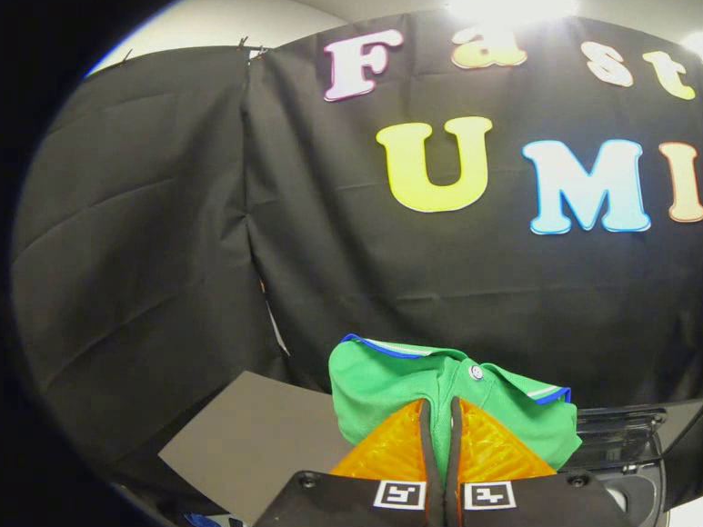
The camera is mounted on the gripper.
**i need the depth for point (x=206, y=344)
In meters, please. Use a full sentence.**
The depth of point (x=206, y=344) is 0.820 m.

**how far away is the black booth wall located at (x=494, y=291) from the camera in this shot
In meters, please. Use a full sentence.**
The camera depth at the black booth wall located at (x=494, y=291) is 0.749 m.

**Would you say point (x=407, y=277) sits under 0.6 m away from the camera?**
no

